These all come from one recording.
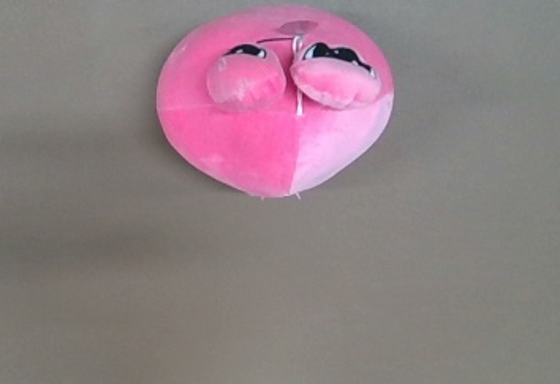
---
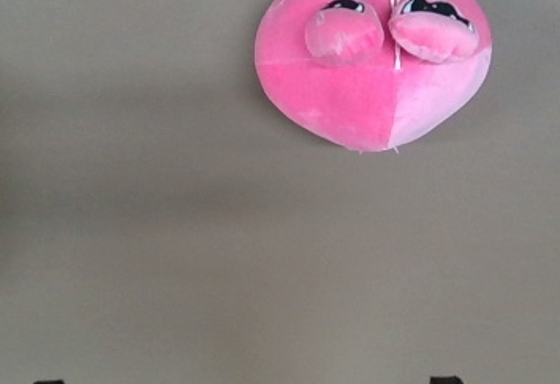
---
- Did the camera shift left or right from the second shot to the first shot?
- right
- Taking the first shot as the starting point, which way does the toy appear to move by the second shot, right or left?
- right
